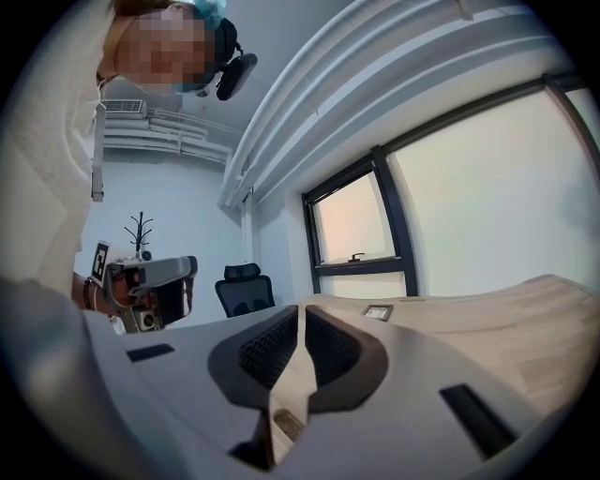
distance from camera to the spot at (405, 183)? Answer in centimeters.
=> 85.6 cm from the camera.
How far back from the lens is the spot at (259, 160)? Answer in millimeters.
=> That's 1246 mm.
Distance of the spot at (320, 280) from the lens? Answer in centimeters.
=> 150.2 cm.
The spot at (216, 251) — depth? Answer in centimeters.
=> 190.4 cm.
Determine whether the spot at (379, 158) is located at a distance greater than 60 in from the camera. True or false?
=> false
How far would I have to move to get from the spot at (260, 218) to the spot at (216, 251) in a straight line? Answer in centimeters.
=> Close to 82.0 cm.
